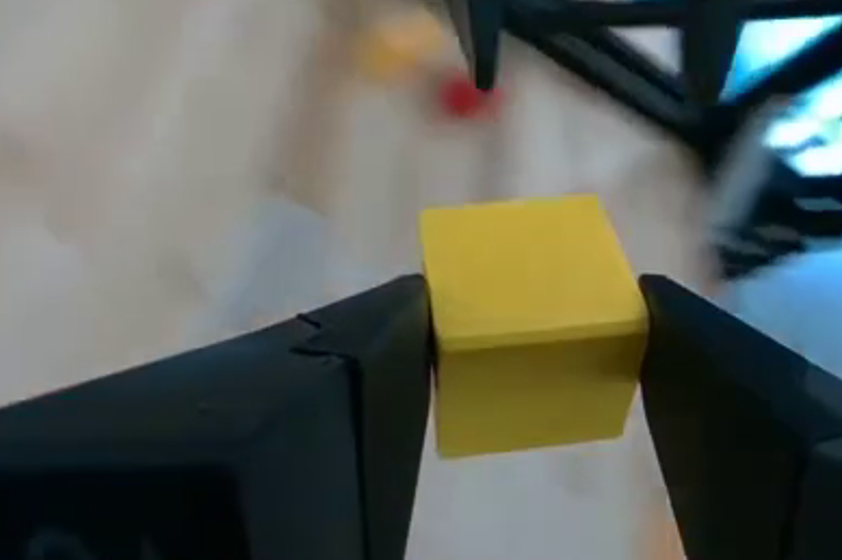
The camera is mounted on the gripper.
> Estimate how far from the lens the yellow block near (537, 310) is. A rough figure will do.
10 centimetres
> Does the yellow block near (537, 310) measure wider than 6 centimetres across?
no
